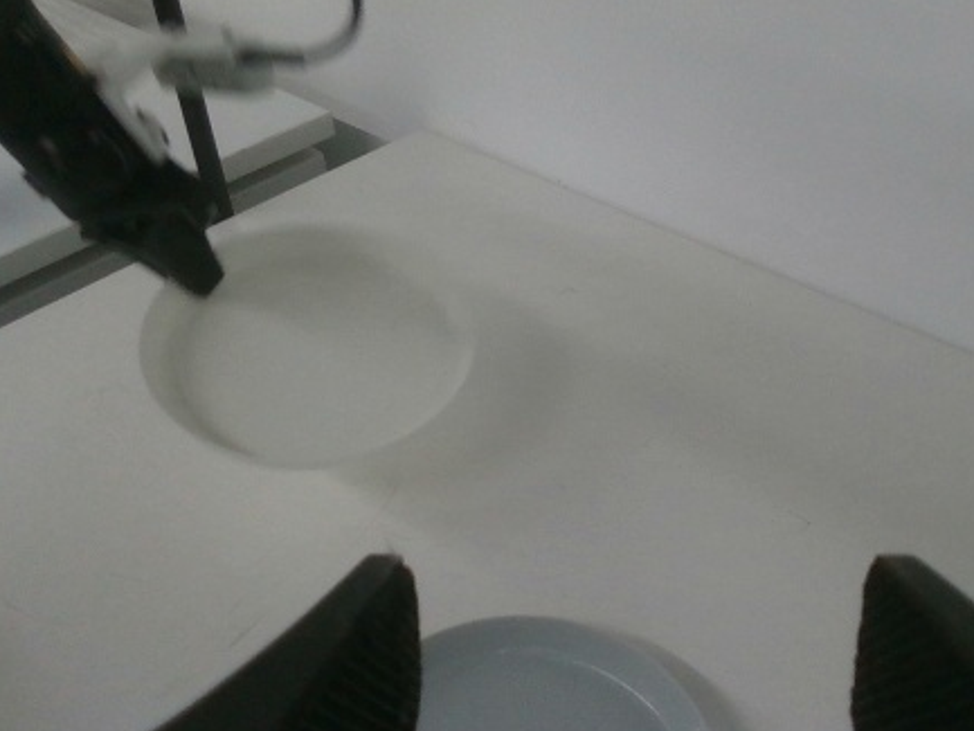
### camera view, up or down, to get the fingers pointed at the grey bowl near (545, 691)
Direction: down.

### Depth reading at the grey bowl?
Around 19.5 in.

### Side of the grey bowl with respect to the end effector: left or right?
From what I can see, left.

